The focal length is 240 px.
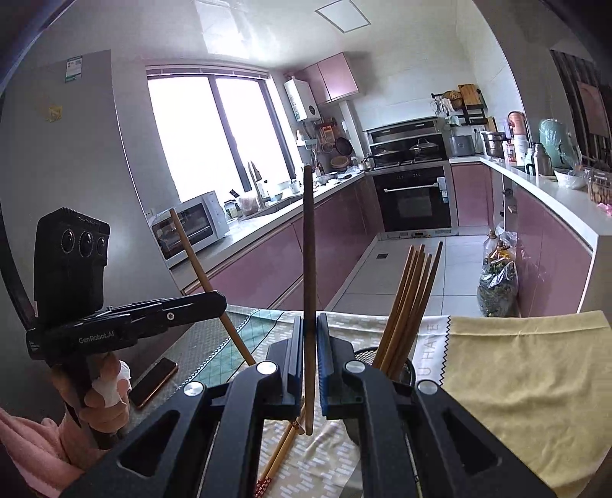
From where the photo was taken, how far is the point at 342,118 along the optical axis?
99.09 inches

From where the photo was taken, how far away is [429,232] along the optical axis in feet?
7.291

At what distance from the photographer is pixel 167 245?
91.9 centimetres

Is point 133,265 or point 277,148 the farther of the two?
point 277,148

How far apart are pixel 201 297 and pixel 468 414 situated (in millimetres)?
160

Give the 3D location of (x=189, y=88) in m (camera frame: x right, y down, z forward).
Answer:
(-0.973, -1.447, 1.333)

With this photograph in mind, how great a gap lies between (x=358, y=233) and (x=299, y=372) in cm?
215.4

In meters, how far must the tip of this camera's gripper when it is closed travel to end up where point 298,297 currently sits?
1.229

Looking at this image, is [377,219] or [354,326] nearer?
[354,326]

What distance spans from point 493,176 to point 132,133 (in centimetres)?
254.2

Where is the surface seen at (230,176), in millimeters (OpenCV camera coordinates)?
(-644, -740, 1775)

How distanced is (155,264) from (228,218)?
1.058 metres

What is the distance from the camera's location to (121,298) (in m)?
0.516

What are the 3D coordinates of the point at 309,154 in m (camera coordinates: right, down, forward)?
(0.015, -1.218, 2.395)

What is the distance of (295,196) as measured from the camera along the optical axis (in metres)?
1.920

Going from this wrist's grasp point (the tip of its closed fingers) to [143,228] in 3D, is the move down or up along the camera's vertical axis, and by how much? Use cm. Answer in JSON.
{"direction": "up", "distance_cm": 14.7}

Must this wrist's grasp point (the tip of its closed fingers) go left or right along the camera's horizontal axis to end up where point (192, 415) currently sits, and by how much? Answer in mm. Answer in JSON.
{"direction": "left", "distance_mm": 36}

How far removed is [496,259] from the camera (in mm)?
1053

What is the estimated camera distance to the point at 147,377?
41.8cm

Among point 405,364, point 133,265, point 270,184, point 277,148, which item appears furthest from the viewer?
point 277,148

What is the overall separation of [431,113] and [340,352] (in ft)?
9.585

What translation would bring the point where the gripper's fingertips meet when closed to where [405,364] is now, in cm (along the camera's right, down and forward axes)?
(9.7, 6.2, 7.8)

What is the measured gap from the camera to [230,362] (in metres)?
0.426

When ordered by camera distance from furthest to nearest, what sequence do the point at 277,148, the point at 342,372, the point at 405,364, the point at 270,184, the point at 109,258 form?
the point at 277,148 > the point at 270,184 > the point at 109,258 > the point at 405,364 > the point at 342,372

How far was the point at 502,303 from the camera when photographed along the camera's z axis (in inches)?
37.35

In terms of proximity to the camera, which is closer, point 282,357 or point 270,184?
point 282,357

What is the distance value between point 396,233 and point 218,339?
231.7 cm
